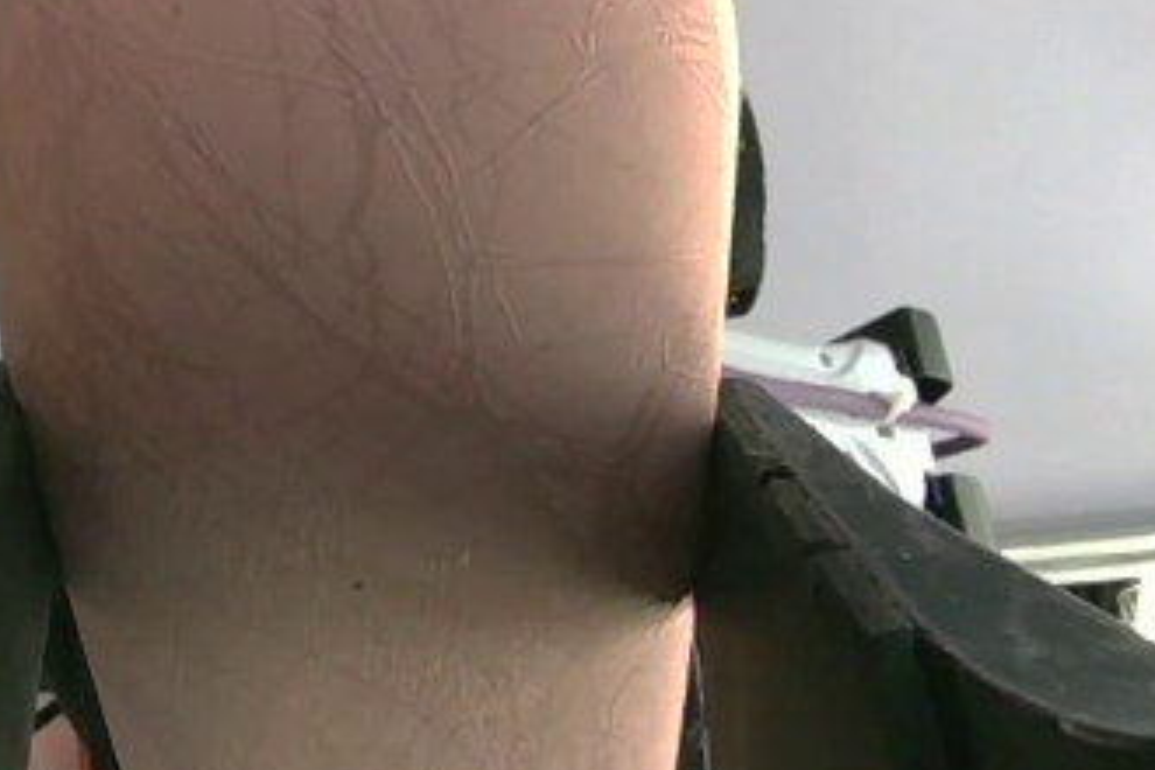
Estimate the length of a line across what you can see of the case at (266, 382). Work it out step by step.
Real size ≈ 5.9 cm
Endpoints: (7, 373), (717, 400)
Size in pixels = √((717 - 7)² + (400 - 373)²) = 711 px
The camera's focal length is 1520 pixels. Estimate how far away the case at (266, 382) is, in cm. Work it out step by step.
Distance = focal length · real size / size in pixels = 1520 · 5.9 / 711 = 12.6 cm
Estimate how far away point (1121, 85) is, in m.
0.833
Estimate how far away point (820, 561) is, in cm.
9.7
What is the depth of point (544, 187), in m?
0.113
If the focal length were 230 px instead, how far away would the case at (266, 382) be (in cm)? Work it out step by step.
Distance = focal length · real size / size in pixels = 230 · 5.9 / 711 = 1.9 cm
